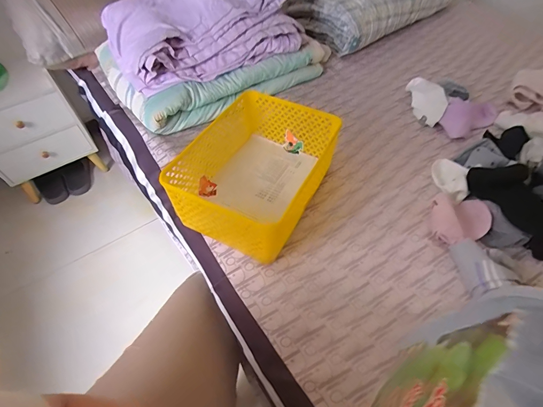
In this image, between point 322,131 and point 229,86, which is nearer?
point 322,131

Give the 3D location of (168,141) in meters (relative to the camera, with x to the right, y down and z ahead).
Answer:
(-0.229, -0.139, 0.710)

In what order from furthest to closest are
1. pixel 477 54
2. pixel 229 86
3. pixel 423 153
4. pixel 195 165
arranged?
1. pixel 477 54
2. pixel 229 86
3. pixel 423 153
4. pixel 195 165

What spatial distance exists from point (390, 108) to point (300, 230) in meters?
0.394

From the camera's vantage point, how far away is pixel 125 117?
759 millimetres

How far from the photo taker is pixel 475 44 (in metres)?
0.875

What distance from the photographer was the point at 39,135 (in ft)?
3.433

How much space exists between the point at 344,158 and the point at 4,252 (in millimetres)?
1179

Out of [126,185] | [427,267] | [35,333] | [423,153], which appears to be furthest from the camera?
[126,185]

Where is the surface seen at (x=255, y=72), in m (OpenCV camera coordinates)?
(-0.037, -0.305, 0.740)

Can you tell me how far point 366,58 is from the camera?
0.869m

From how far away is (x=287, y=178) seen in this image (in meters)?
0.621

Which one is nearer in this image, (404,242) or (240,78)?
(404,242)

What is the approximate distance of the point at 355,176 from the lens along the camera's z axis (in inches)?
24.63

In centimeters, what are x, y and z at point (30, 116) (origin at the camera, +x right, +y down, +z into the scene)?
(-75.0, -27.0, 99.3)

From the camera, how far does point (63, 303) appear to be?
113.3cm

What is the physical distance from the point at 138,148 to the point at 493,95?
2.713ft

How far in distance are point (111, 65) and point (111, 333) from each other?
96.0cm

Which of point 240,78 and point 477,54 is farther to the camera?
point 477,54

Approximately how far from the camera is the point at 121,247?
118.6 centimetres

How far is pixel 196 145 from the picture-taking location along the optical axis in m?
0.543

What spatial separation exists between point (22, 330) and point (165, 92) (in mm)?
996

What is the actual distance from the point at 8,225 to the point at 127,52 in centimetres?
81.6
